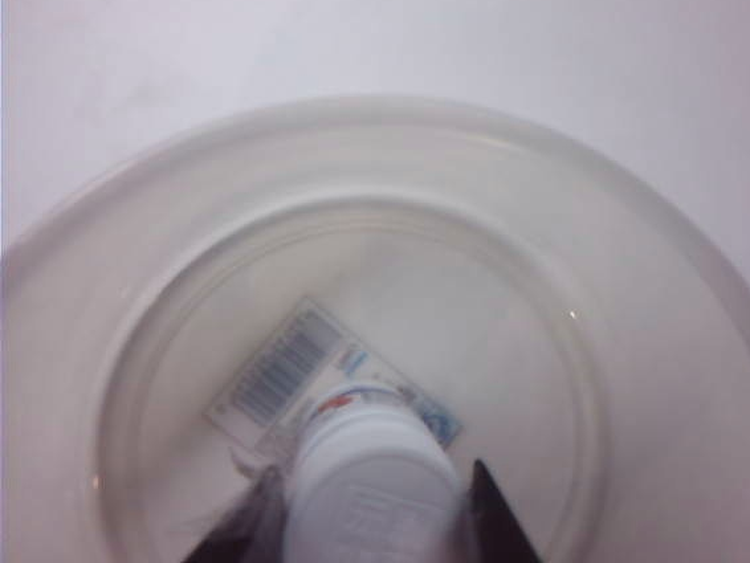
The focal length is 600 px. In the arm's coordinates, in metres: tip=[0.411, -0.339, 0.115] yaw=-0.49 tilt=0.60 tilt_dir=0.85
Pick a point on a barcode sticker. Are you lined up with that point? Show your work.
Barcode sticker: at (310, 354)
Where the gripper would land, going straight down: (374, 475)
Error right in the picture ≈ -0.014 m
Error up in the picture ≈ 0.014 m
Picture right, in the arm's axes = (cos(yaw), sin(yaw)) = (cos(-0.49), sin(-0.49)) = (0.882, -0.471)
Picture up, in the arm's axes = (-sin(yaw), cos(yaw)) = (0.471, 0.882)
Move = error right · picture right + error up · picture up = -0.014 · (0.882, -0.471) + 0.014 · (0.471, 0.882) = (-0.006, 0.019) m
Goal = tip + move = (0.411, -0.339) + (-0.006, 0.019) = (0.405, -0.320) m
Length of the move = √((-0.006)² + 0.019²) = 0.01992 m
Lined up (within 0.02 m)? 0.01992 < 0.02, so yes
